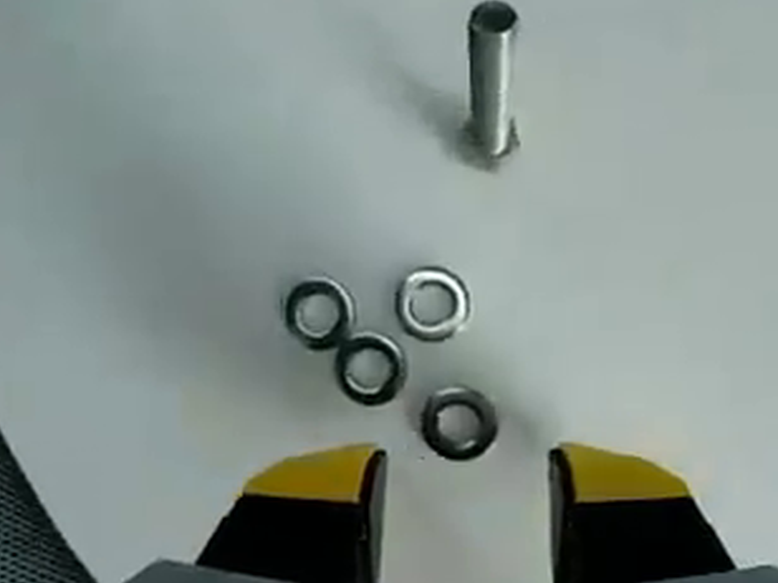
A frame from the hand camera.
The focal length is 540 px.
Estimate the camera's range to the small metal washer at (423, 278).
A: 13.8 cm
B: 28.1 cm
A: 13.8 cm

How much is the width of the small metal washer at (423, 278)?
1.9 cm

